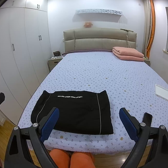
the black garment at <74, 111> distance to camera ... 20 inches
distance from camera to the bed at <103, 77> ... 34 inches
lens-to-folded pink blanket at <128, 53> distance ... 53 inches
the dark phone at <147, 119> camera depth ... 16 inches
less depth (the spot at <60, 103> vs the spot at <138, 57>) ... the spot at <60, 103>
